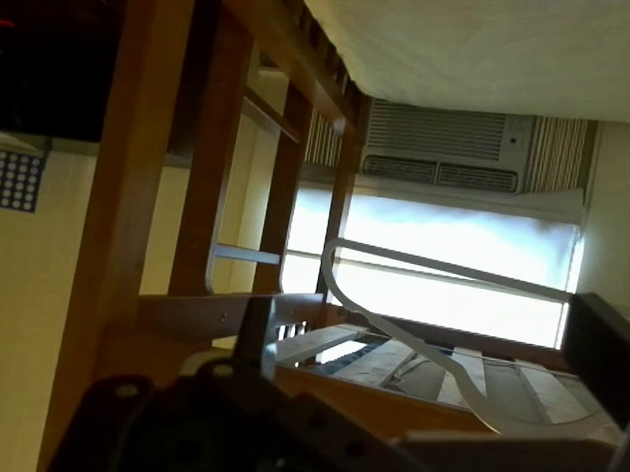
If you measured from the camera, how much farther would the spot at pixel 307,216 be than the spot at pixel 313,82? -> approximately 60.7 centimeters
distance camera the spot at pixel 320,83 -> approximately 119.3 centimeters
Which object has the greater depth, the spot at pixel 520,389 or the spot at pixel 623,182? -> the spot at pixel 623,182
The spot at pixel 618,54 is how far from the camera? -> approximately 104.2 centimeters
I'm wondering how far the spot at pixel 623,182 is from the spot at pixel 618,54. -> approximately 62.8 centimeters
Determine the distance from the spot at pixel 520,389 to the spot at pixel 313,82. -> approximately 75.2 centimeters
